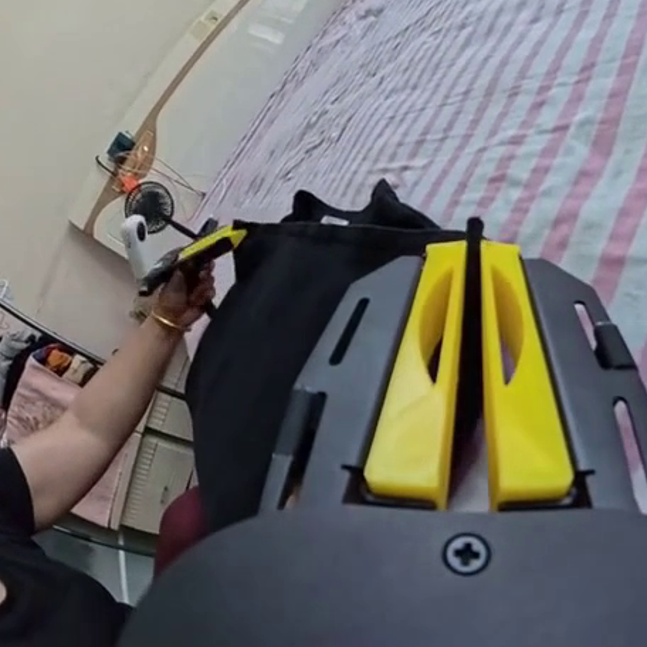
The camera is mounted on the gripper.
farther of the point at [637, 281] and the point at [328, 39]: The point at [328, 39].
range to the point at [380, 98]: 1.9 feet.
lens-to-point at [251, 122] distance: 6.3 feet.
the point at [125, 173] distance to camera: 6.0 feet.
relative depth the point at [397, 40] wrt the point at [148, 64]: -3.4 feet.
